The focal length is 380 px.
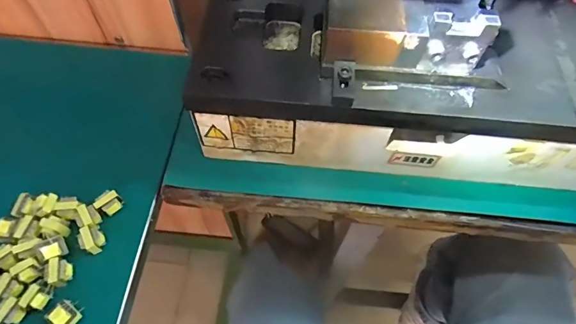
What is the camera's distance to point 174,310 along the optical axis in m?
0.97

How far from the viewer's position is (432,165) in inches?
12.70

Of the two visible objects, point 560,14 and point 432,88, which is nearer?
point 432,88

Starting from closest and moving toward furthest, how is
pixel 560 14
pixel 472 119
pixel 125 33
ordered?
pixel 472 119, pixel 560 14, pixel 125 33

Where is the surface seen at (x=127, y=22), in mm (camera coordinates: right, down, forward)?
(-171, -149, 402)

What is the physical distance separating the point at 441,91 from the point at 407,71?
0.096 ft

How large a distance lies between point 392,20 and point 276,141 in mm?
126

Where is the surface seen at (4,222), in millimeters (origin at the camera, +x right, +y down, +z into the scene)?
(-235, 50, 313)

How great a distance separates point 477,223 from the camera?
32.5 centimetres

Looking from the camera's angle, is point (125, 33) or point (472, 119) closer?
point (472, 119)

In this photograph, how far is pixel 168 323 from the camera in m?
0.94

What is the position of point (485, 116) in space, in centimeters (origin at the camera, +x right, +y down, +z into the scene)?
(13.7, -3.2, 26.3)

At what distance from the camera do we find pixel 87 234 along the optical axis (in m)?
0.31

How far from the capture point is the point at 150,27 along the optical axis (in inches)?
15.84

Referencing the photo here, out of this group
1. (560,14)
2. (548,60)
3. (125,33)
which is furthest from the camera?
(125,33)

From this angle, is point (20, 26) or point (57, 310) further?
point (20, 26)

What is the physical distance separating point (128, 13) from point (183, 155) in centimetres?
17.3

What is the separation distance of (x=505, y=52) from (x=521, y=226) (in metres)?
0.15

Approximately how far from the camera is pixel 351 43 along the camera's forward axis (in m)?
0.25

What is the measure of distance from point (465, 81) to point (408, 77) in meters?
0.04

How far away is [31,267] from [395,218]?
0.972 feet

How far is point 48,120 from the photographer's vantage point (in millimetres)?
575

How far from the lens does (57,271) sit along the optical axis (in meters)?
0.29
